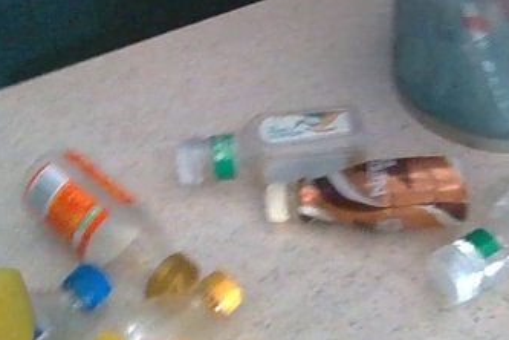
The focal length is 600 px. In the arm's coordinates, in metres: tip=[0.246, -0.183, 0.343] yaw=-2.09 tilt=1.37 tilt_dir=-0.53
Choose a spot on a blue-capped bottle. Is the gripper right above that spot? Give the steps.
Blue-capped bottle: pixel (81, 290)
Where the gripper would land: below the picture
Error right in the picture ≈ -0.161 m
Error up in the picture ≈ 0.183 m
Picture right, in the arm's axes = (cos(yaw), sin(yaw)) = (cos(-2.09), sin(-2.09)) = (-0.496, -0.868)
Picture up, in the arm's axes = (-sin(yaw), cos(yaw)) = (0.868, -0.496)
Move = error right × picture right + error up × picture up = -0.161 × (-0.496, -0.868) + 0.183 × (0.868, -0.496) = (0.239, 0.049) m
Goal = tip + move = (0.246, -0.183) + (0.239, 0.049) = (0.485, -0.134) m
Length of the move = √(0.239² + 0.049²) = 0.244 m
Lined up (within 0.02 m)? 0.244 ≥ 0.02, so no
